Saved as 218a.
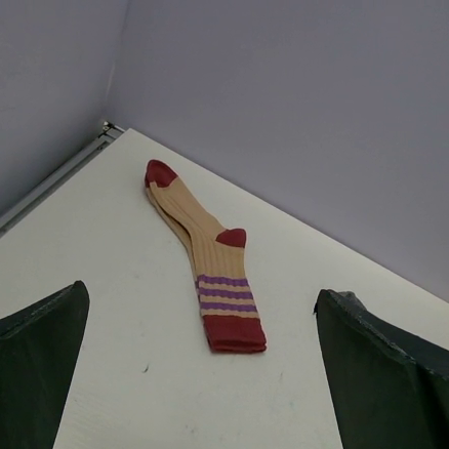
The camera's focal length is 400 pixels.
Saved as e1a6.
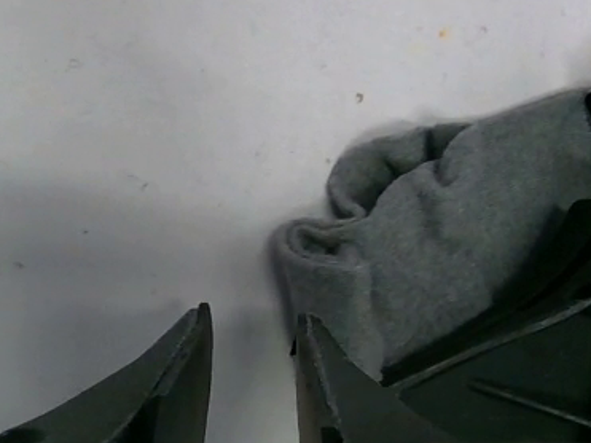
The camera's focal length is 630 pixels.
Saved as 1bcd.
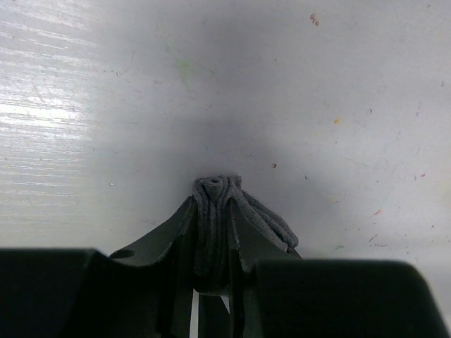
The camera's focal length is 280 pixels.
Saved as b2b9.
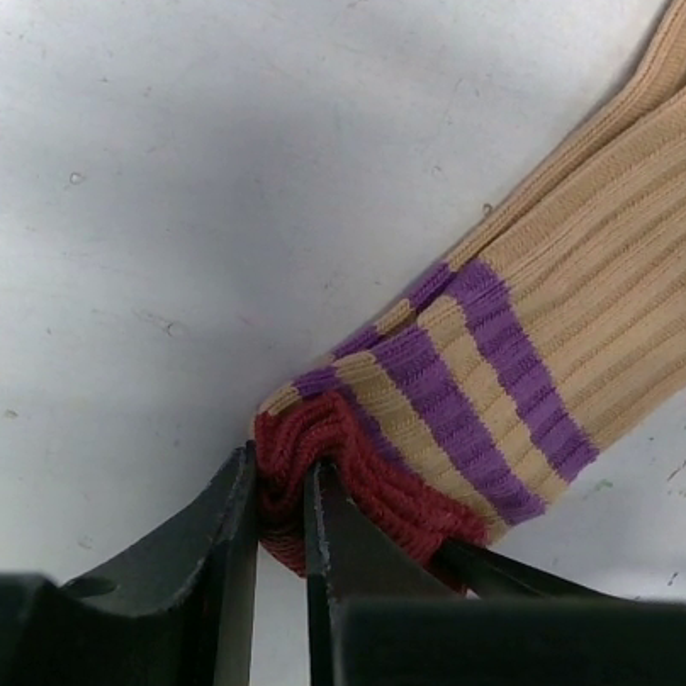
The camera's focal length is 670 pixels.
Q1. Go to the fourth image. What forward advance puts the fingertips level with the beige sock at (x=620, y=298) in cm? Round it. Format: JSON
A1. {"value_cm": 5}

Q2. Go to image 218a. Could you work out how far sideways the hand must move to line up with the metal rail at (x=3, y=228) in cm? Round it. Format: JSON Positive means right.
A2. {"right_cm": -26}

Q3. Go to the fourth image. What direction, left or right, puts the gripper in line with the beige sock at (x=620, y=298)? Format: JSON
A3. {"value": "right"}

